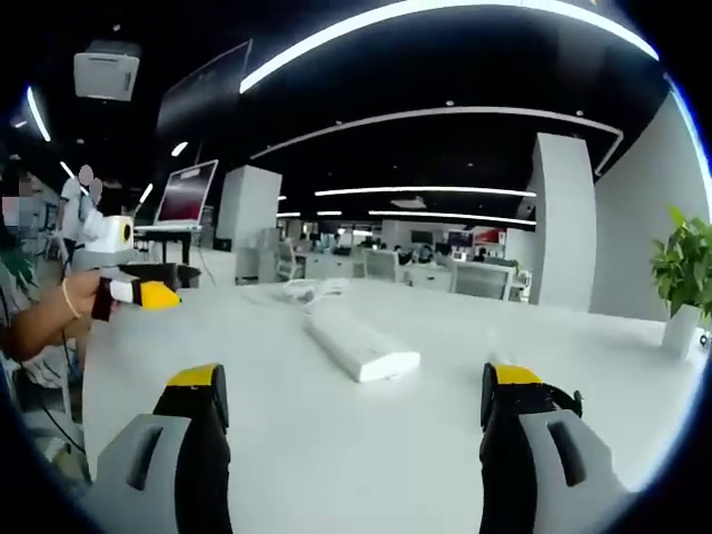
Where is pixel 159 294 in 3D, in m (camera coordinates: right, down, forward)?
(-0.208, 0.030, 0.187)

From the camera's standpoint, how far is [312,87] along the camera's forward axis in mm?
2294

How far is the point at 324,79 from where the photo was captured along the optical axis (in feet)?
6.995

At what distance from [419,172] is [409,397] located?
4799mm

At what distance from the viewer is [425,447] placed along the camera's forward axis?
15.0cm

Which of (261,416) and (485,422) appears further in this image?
(261,416)

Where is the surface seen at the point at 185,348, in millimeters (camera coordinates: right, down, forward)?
(-238, 117, 253)

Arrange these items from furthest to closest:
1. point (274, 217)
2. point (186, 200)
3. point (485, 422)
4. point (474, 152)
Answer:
point (274, 217) > point (474, 152) > point (186, 200) > point (485, 422)

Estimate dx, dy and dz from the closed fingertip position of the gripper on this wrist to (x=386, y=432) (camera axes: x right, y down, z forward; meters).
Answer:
(0.018, 0.095, 0.045)

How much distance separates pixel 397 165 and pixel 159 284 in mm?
4656

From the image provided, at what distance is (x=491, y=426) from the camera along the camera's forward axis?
60 mm

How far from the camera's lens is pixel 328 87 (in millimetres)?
2279

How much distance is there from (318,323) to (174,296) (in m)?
0.241

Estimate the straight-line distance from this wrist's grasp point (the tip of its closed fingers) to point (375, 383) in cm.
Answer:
16.3

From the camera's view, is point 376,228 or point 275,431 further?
point 376,228

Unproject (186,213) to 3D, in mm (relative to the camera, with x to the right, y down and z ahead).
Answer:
(-594, -187, 663)

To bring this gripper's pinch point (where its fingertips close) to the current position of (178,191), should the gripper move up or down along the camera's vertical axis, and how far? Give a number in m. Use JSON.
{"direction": "up", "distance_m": 0.347}

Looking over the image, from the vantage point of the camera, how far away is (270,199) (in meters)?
4.555

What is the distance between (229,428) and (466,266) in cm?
166.5

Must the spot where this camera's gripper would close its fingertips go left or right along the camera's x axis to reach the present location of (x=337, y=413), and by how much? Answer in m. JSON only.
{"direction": "left", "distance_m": 0.028}

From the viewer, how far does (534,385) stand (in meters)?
0.070

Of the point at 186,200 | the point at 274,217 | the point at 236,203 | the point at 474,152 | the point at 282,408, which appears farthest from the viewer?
the point at 274,217

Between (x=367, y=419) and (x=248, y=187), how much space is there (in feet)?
15.835

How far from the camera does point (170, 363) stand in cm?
20.7

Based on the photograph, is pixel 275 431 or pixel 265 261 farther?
pixel 265 261

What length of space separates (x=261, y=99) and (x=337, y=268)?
2.661 m

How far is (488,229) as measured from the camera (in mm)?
4602
